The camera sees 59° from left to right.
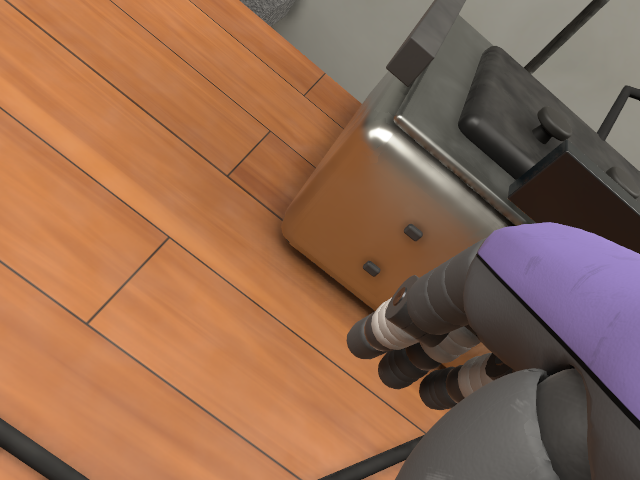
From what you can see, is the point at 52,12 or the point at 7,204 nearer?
the point at 7,204

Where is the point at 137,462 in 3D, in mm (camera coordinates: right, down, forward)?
(-139, 170, 433)

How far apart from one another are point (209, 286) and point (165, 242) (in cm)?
6.2

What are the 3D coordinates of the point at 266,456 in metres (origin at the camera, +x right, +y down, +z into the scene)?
(-0.047, 0.189, 0.495)

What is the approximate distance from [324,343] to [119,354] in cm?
21.8

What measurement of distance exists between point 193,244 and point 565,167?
363 mm

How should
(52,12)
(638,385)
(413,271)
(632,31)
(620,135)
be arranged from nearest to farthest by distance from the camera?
(638,385), (413,271), (52,12), (632,31), (620,135)

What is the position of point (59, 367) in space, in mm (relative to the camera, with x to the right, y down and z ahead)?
(-202, 99, 441)

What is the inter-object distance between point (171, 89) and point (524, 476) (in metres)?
0.700

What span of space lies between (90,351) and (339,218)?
0.271m

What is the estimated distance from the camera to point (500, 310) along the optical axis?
104 millimetres

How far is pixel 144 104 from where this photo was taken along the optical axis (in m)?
0.662

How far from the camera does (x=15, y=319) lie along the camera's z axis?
443 mm

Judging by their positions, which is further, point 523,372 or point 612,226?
point 612,226

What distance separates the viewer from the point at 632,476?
60 mm

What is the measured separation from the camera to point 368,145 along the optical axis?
54.1 centimetres

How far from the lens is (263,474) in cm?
48.4

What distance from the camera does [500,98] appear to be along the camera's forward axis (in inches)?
25.20

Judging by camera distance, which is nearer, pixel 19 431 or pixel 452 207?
pixel 19 431

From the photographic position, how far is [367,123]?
1.800ft

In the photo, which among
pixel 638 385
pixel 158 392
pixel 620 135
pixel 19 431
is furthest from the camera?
pixel 620 135

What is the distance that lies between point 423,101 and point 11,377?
0.440m

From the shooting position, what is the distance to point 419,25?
555 mm
